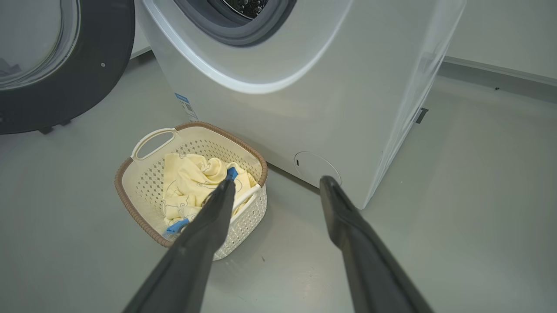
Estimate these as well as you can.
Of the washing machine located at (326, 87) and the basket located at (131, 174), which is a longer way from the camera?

basket

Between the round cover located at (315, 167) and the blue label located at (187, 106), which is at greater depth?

blue label

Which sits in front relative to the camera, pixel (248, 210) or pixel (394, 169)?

pixel (248, 210)

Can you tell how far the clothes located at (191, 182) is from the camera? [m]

0.478

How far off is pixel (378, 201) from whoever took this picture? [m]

0.464

